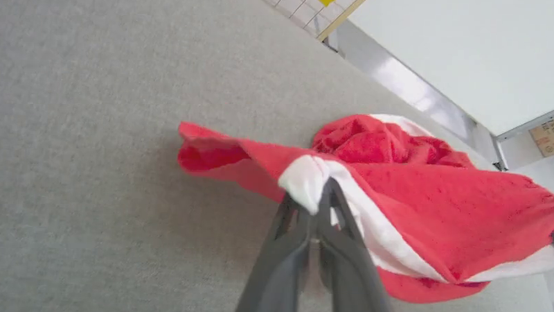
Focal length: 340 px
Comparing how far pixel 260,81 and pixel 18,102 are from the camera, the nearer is pixel 18,102.
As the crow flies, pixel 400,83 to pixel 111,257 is 1242 millimeters.
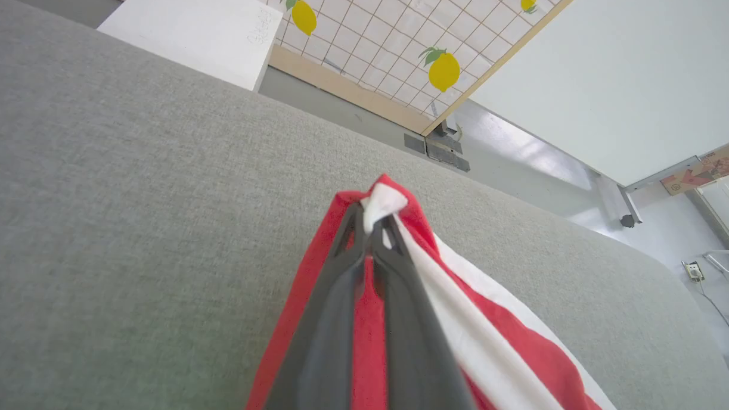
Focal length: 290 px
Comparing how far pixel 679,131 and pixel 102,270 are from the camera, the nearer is pixel 102,270.
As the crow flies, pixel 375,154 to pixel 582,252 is 261 millimeters.
